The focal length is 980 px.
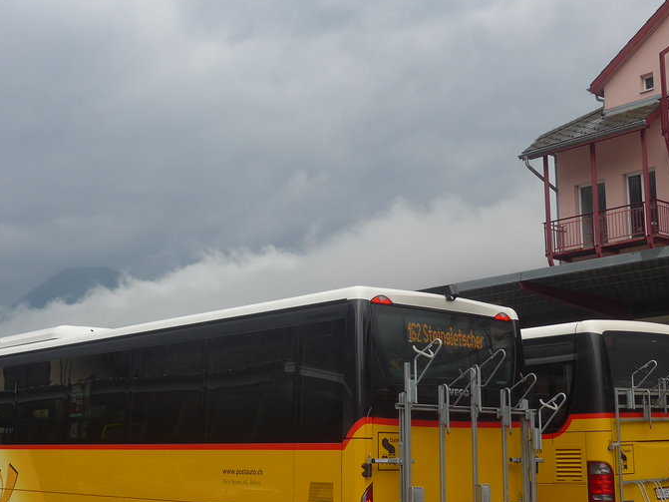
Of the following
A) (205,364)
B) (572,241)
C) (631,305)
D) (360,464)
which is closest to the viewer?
(360,464)

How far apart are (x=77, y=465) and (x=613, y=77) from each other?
24574mm

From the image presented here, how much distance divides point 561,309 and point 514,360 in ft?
48.1

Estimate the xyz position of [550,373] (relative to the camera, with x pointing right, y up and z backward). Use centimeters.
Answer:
(259, -147, -1179)

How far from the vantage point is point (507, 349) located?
10.2 metres

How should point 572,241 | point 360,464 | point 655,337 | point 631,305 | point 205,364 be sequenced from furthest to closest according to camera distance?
point 572,241
point 631,305
point 655,337
point 205,364
point 360,464

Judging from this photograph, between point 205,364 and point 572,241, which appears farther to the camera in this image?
point 572,241

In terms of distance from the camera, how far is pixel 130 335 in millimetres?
11190

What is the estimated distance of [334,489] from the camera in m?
8.31

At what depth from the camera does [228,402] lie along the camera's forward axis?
9584 millimetres

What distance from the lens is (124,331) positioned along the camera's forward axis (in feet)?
37.2

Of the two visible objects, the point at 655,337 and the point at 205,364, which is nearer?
the point at 205,364

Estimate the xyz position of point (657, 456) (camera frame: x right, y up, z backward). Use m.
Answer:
(3.79, -2.42, -11.53)

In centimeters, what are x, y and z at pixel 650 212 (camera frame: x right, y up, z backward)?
(895, 108, -2821)

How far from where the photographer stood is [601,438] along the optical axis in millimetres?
11071

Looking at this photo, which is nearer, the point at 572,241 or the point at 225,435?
the point at 225,435

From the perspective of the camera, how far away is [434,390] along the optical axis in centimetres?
896

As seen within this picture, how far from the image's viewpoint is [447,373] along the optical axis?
9.24 meters

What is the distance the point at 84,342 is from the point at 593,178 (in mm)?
19972

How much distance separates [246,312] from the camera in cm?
964

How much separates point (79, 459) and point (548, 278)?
40.6ft

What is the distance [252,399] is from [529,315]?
685 inches

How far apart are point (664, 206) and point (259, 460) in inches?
861
